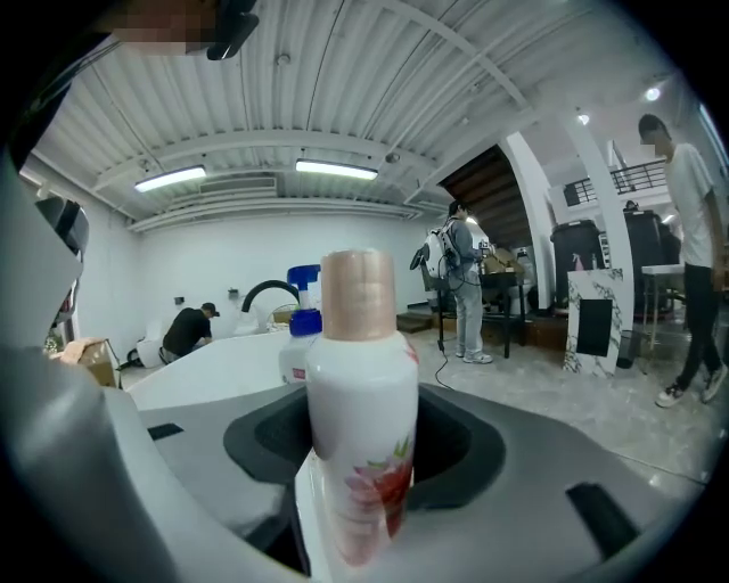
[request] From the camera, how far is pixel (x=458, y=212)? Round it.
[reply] ~5 ft
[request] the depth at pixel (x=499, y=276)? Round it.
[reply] ~5 ft
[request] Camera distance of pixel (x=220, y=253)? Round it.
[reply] ~8 ft
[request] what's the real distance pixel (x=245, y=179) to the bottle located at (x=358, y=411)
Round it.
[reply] ~10 ft
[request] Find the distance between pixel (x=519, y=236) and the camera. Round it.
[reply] ~9 ft
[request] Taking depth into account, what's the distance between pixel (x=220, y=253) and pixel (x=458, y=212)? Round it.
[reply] ~12 ft
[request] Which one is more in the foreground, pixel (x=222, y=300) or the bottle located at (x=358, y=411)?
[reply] the bottle located at (x=358, y=411)
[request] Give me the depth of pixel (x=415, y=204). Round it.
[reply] ~11 ft
